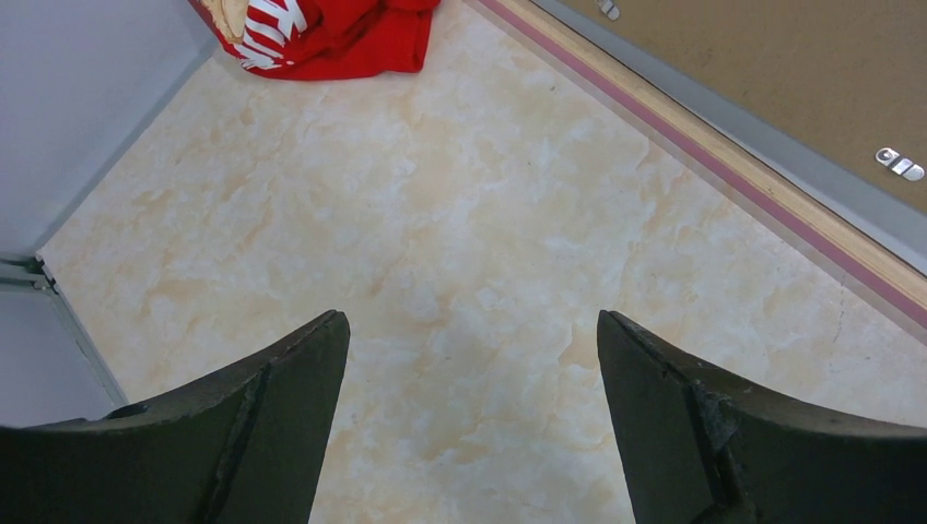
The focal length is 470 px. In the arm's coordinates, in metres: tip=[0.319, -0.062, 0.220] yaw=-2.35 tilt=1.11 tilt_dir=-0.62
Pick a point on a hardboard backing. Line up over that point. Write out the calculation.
Hardboard backing: at (816, 62)
Spot straight below the gripper: (557, 347)
Error right in the image ≈ 0.185 m
Error up in the image ≈ 0.193 m
Image right, in the arm's axes = (cos(yaw), sin(yaw)) = (cos(-2.35), sin(-2.35)) = (-0.703, -0.711)
Image up, in the arm's axes = (-sin(yaw), cos(yaw)) = (0.711, -0.703)
Move = error right × image right + error up × image up = 0.185 × (-0.703, -0.711) + 0.193 × (0.711, -0.703) = (0.007, -0.267) m
Target = tip + move = (0.319, -0.062) + (0.007, -0.267) = (0.326, -0.329) m
Distance to move = √(0.007² + (-0.267)²) = 0.267 m
Lined up already (within 0.02 m)? 0.267 ≥ 0.02, so no
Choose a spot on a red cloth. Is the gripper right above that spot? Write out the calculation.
Red cloth: at (362, 38)
Spot straight below the gripper: (557, 347)
Error right in the image ≈ -0.148 m
Error up in the image ≈ 0.255 m
Image right, in the arm's axes = (cos(yaw), sin(yaw)) = (cos(-2.35), sin(-2.35)) = (-0.703, -0.711)
Image up, in the arm's axes = (-sin(yaw), cos(yaw)) = (0.711, -0.703)
Move = error right × image right + error up × image up = -0.148 × (-0.703, -0.711) + 0.255 × (0.711, -0.703) = (0.285, -0.074) m
Target = tip + move = (0.319, -0.062) + (0.285, -0.074) = (0.604, -0.136) m
Distance to move = √(0.285² + (-0.074)²) = 0.294 m
Lined up (within 0.02 m)? 0.294 ≥ 0.02, so no
